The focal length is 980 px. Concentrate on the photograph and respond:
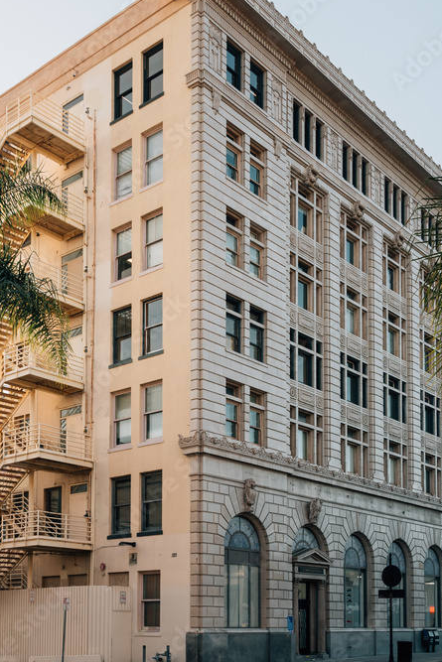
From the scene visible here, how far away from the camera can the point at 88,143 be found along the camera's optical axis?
40314 mm

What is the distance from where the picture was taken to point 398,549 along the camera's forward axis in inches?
1860

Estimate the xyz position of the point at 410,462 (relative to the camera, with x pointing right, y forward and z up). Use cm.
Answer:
(954, 4905, -660)

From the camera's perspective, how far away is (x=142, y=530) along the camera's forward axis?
34316 millimetres

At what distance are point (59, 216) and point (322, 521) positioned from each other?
53.2 ft

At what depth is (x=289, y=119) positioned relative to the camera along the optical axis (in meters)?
41.4

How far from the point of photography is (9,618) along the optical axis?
36166 millimetres

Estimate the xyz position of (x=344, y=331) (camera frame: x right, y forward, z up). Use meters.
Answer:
(5.58, 44.29, 0.00)

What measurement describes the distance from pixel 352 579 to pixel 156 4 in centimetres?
2528

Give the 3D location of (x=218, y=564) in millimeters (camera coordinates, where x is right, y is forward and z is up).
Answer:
(-101, 32869, -7897)

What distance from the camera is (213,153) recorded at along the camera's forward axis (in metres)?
36.0

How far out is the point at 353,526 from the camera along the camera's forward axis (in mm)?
42414

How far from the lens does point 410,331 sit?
166 ft

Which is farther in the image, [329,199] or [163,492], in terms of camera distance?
[329,199]

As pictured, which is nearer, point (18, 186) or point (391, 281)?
point (18, 186)

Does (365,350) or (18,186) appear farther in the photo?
(365,350)

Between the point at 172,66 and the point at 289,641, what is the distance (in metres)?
22.0

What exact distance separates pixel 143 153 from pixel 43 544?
598 inches

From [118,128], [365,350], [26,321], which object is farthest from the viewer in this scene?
[365,350]

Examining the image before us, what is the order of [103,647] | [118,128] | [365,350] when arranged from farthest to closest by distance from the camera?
[365,350], [118,128], [103,647]

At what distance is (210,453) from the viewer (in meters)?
33.1

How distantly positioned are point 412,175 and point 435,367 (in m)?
45.3

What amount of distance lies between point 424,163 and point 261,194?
1607 cm
